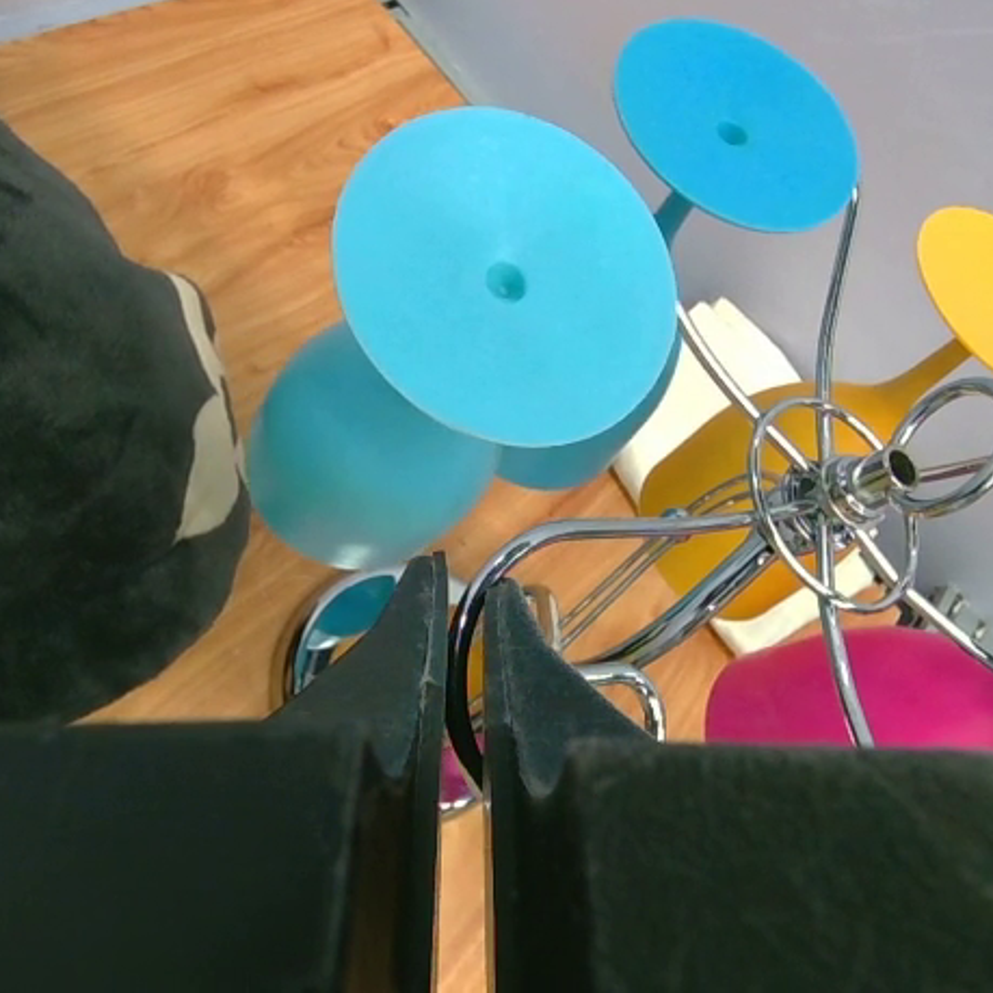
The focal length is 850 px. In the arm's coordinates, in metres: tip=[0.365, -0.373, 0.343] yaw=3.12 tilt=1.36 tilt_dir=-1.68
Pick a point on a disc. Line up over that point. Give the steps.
Disc: at (505, 277)
Spot straight below the gripper: (209, 785)
Offset right in the picture: about 0.004 m
Offset up in the picture: about 0.065 m
Picture right, in the arm's axes = (cos(yaw), sin(yaw)) = (cos(3.12), sin(3.12)) = (-1.000, 0.022)
Picture up, in the arm's axes = (-sin(yaw), cos(yaw)) = (-0.022, -1.000)
Move = offset right * picture right + offset up * picture up = 0.004 * (-1.000, 0.022) + 0.065 * (-0.022, -1.000) = (-0.005, -0.065) m
New position = tip + move = (0.365, -0.373) + (-0.005, -0.065) = (0.360, -0.438) m
Distance to move = sqrt((-0.005)^2 + (-0.065)^2) = 0.065 m
Already lined up (within 0.02 m)? 0.065 >= 0.02, so no
